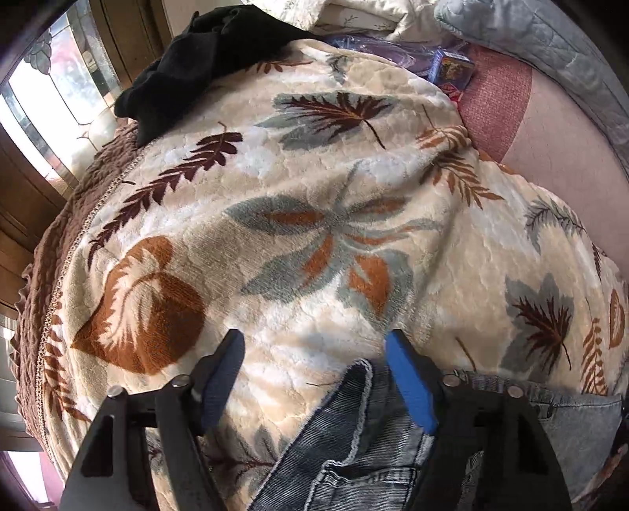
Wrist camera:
Question: Any idea how far the surface at (x=156, y=160) is from the leaf-patterned blanket seen at (x=314, y=188) in millimetres? A rough figure will do.
Answer: 207

Question: what depth is the leaf-patterned blanket seen at (x=314, y=188) at
Answer in millimetres. A rough figure will do.
Answer: 185

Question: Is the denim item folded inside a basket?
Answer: No, it isn't.

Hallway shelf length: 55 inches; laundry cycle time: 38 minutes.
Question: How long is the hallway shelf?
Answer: The hallway shelf is 55 inches long.

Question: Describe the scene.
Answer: A cream blanket with brown, rust and grey leaf designs is spread over a surface, with a denim item near the front and a black cloth at the far left. Behind it are pinkish upholstery, a pale grey quilted cover and a small plastic package. Dark gripper parts reach in from the bottom, and decorative glass set in wood is at the upper left.

Question: At what distance from the camera does the surface at (x=157, y=143) appear in millimetres? A rough figure will do.
Answer: 237

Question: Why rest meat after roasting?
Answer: Resting lets the juices settle so the meat stays moist when it's sliced.

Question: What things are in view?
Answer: A leaf-patterned blanket, a denim item, a black cloth, a grey quilted cover, a plastic package, pinkish upholstery, decorative glass in wood, and gripper fingers.

